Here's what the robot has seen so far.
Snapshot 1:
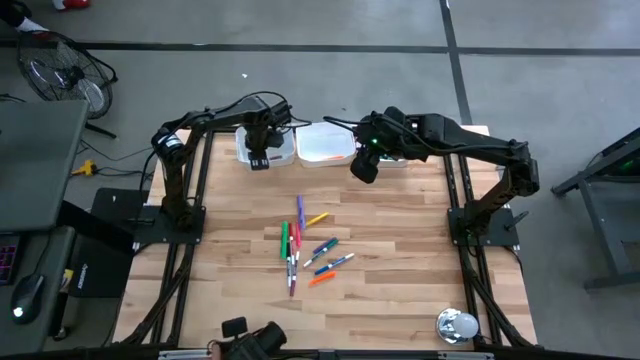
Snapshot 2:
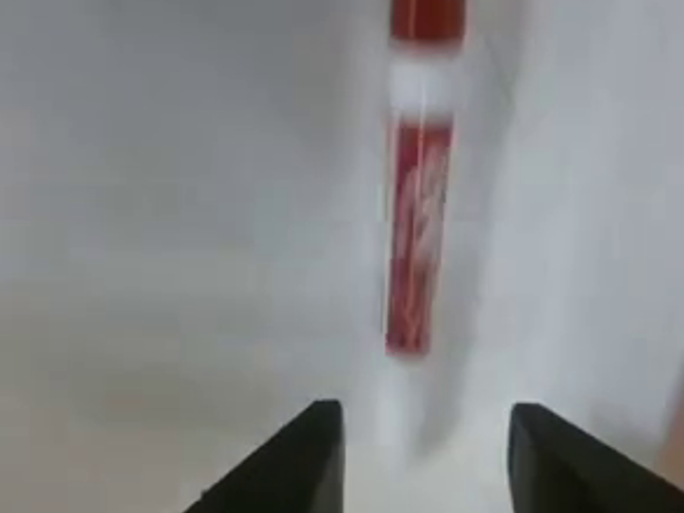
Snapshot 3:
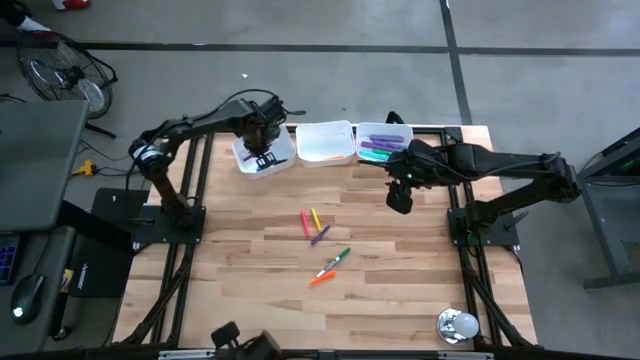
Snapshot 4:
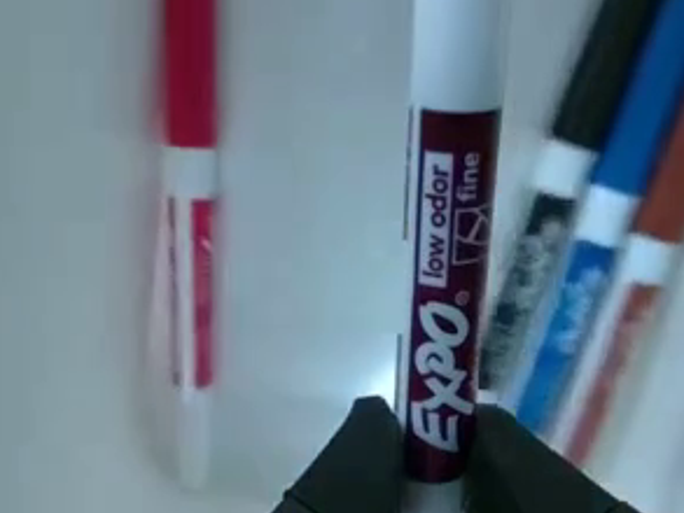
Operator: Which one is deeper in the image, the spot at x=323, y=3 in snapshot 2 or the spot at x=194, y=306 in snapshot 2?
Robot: The spot at x=194, y=306 in snapshot 2
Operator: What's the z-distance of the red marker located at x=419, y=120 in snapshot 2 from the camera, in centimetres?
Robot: 13.5 cm
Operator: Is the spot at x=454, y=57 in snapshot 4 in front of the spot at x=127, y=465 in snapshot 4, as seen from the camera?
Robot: Yes
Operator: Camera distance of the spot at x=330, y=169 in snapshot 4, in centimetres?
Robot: 17.7 cm
